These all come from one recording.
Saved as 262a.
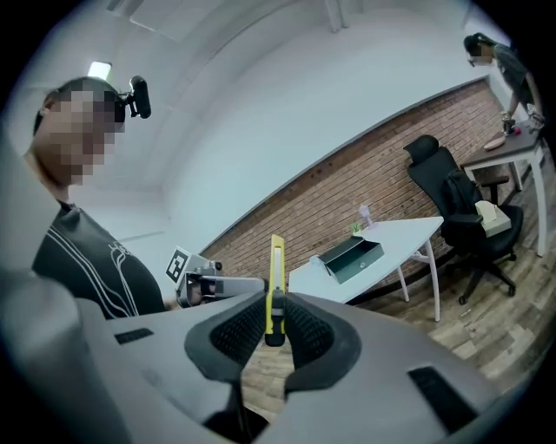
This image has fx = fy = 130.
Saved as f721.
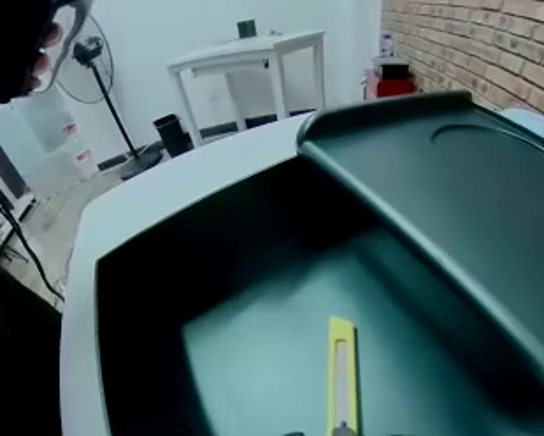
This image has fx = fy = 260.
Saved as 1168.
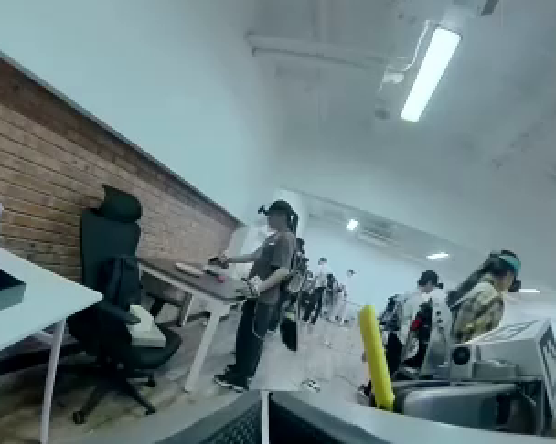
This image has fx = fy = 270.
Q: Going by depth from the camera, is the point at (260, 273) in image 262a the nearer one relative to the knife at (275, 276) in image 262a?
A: No
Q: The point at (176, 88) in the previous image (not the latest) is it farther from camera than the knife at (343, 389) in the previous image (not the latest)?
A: Yes
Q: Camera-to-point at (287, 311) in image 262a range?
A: 10 cm
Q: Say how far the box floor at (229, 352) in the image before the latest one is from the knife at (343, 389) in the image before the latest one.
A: 6 cm
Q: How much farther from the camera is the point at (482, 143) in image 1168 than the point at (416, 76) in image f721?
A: 194 cm
